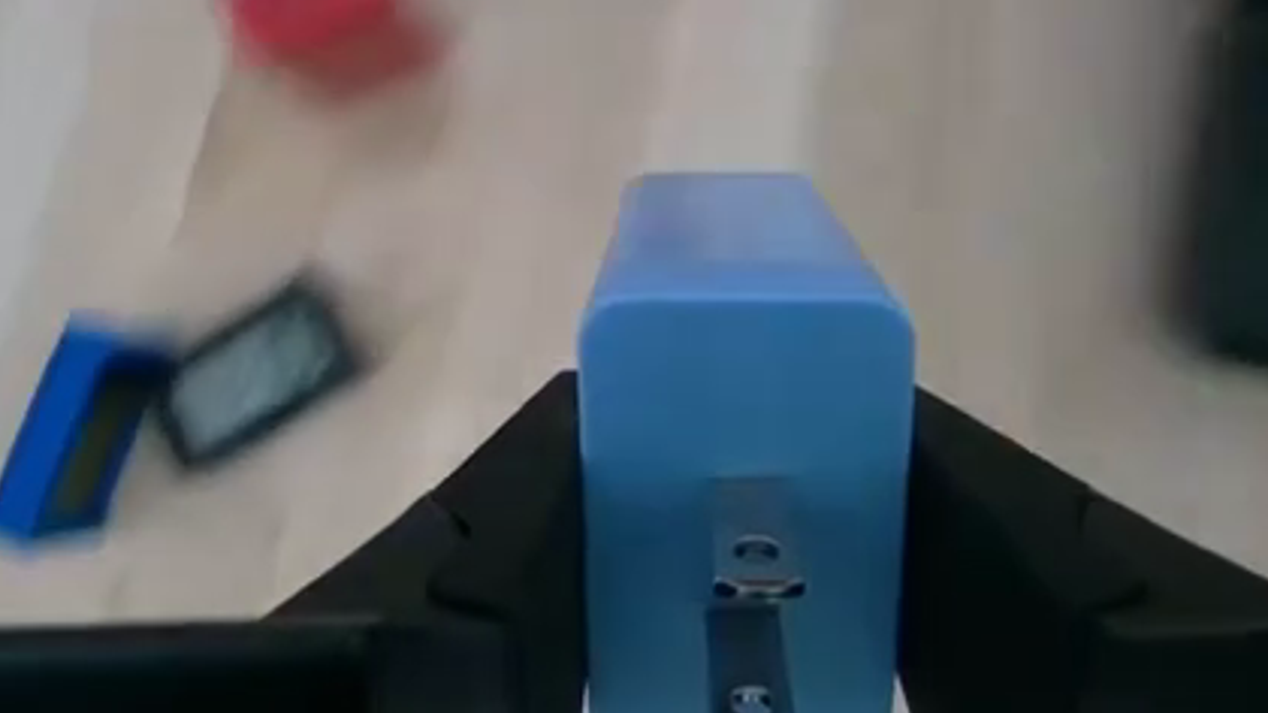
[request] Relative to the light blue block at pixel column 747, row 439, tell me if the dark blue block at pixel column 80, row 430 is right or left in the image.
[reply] Left
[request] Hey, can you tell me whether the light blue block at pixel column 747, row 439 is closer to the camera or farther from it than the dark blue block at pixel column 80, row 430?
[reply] Closer
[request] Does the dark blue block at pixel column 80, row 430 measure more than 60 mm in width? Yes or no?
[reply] No
